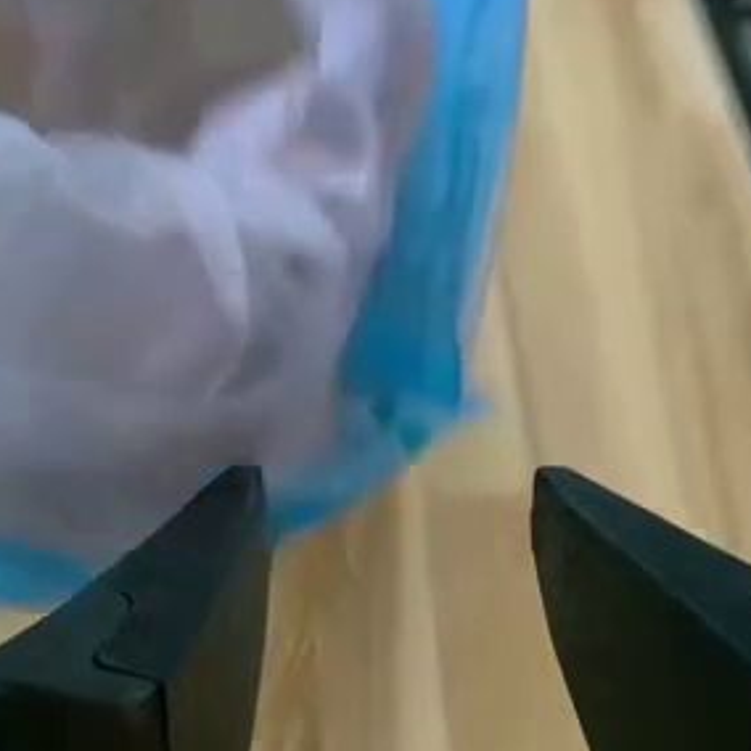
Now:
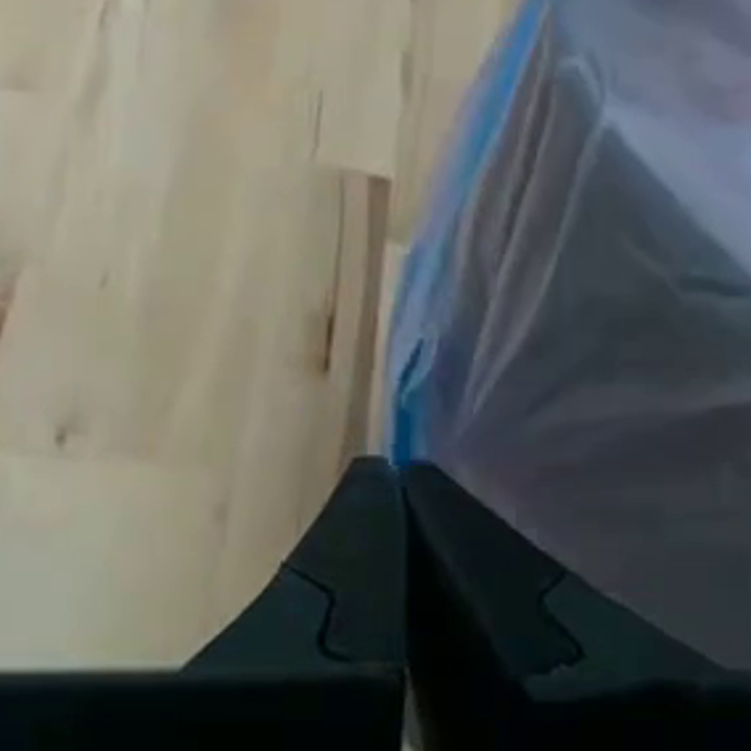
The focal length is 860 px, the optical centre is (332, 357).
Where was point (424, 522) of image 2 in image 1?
on the gripper
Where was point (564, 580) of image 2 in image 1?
on the gripper
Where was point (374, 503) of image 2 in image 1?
on the gripper
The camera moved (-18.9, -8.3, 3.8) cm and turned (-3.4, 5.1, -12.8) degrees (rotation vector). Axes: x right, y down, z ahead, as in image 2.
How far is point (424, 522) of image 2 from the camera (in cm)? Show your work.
In image 1: it moves with the camera, so can't triangulate
Depth: about 8.6 cm
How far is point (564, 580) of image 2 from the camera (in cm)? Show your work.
In image 1: it moves with the camera, so can't triangulate
Depth: about 7.2 cm
